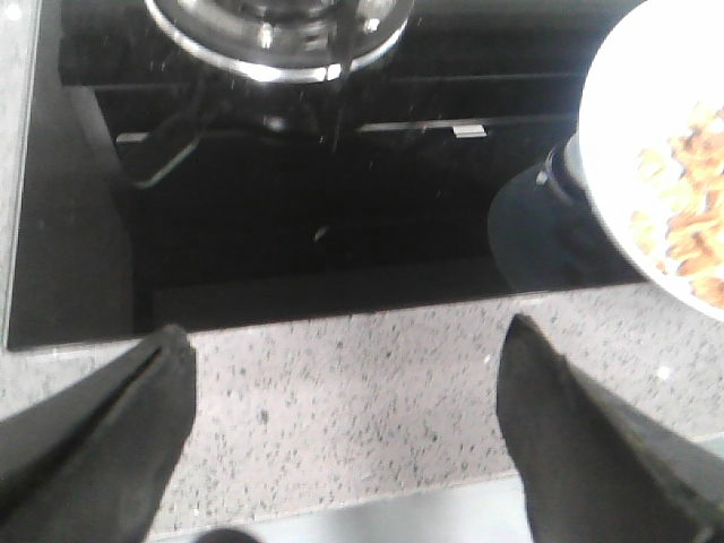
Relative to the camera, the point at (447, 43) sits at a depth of 14.8 inches.
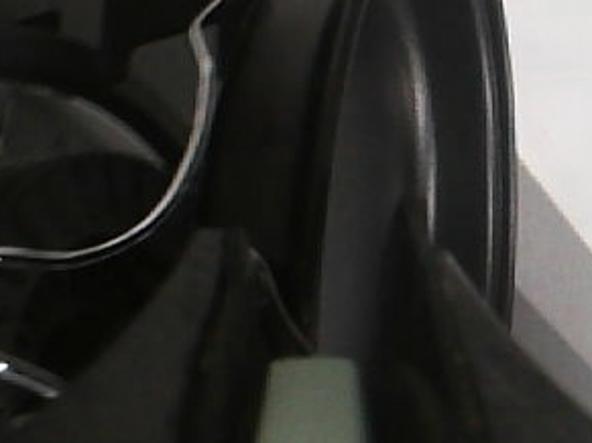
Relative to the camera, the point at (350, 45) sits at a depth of 5.8 inches.
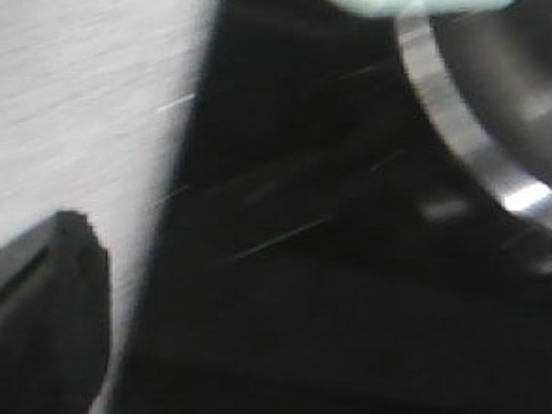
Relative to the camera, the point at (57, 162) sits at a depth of 10.8 inches.
